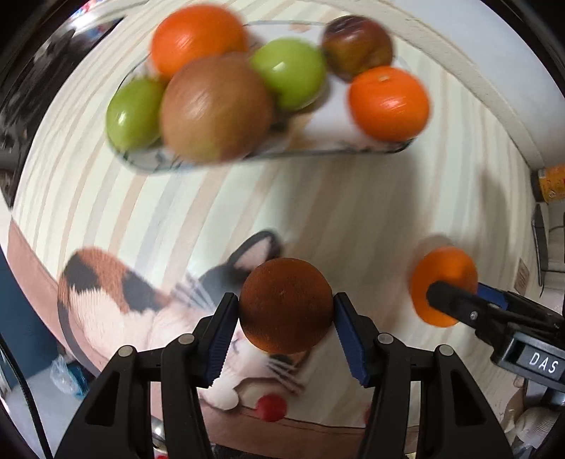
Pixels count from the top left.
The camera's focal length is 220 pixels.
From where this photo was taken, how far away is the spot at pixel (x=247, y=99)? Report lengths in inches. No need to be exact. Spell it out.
three inches
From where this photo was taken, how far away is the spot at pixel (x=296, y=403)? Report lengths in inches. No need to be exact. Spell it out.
six inches
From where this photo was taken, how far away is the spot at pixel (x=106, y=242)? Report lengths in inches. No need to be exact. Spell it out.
five inches
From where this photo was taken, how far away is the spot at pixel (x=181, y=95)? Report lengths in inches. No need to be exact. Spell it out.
three inches
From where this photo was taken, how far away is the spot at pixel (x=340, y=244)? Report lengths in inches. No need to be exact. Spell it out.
six inches
